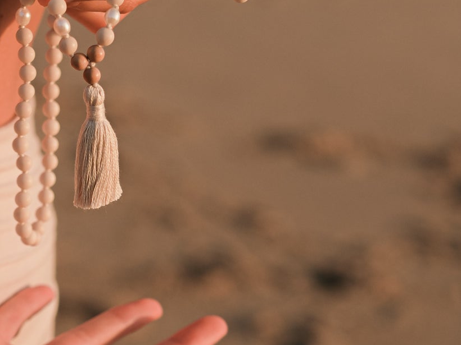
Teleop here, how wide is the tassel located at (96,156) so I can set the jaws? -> The breadth of the tassel located at (96,156) is about 0.8 in.
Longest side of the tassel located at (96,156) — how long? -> Taking its longest dimension, the tassel located at (96,156) measures about 2.2 in.
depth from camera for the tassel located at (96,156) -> The camera is separated from the tassel located at (96,156) by 27.6 in.
